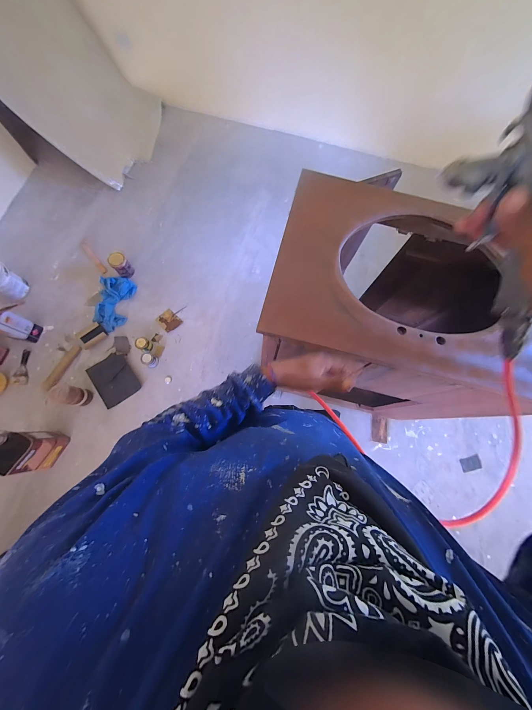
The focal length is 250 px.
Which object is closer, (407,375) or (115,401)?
(407,375)

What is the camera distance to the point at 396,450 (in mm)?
1531

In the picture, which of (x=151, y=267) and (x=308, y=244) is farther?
(x=151, y=267)

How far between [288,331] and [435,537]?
0.493m

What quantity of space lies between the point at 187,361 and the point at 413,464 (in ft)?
5.027

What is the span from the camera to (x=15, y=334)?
5.174 feet

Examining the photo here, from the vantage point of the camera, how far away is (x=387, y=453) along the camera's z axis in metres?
1.519

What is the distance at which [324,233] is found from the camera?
74.1 centimetres

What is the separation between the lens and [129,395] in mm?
1556

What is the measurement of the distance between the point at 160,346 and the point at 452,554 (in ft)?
5.547

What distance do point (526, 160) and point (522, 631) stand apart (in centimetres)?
33.7

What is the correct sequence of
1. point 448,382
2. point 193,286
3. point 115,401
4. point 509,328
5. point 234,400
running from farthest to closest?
point 193,286
point 115,401
point 448,382
point 234,400
point 509,328

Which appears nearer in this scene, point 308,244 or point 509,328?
point 509,328

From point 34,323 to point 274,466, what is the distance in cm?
210.6

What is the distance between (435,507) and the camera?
148.2 centimetres

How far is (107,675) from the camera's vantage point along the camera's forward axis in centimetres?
10.8

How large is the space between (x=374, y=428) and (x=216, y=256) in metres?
1.600

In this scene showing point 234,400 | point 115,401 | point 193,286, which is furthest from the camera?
point 193,286

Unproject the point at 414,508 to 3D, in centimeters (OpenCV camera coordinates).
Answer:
(15.1, 15.6, 25.4)

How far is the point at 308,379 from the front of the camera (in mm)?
413

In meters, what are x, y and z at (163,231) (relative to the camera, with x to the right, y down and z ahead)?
(-0.816, -0.989, 2.002)

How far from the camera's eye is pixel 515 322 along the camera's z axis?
0.856 feet

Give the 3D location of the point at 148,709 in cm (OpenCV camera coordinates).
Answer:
(-4.7, 14.2, 10.0)
